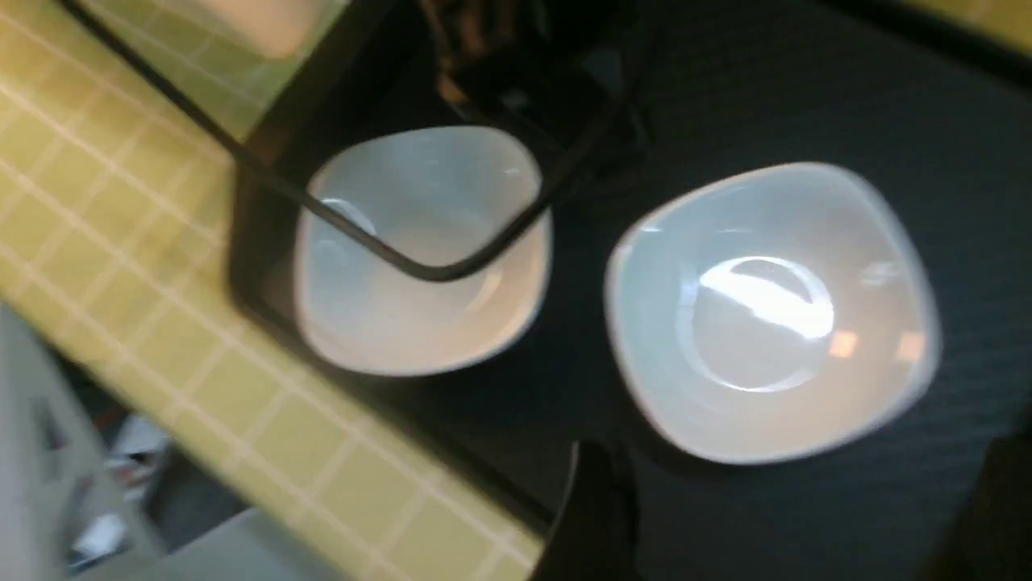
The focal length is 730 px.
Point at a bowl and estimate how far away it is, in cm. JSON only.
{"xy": [771, 319], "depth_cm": 34.2}
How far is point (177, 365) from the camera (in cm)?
41.0
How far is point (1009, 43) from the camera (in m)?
0.357
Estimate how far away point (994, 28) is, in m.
0.362
